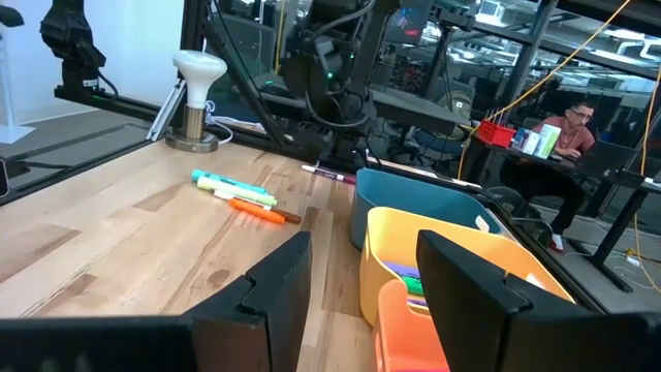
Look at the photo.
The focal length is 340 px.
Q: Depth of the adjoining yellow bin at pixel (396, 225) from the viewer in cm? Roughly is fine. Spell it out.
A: Forty-one centimetres
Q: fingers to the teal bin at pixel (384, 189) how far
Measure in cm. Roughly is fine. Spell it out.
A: Forty centimetres
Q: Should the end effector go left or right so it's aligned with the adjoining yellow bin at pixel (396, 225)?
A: Right
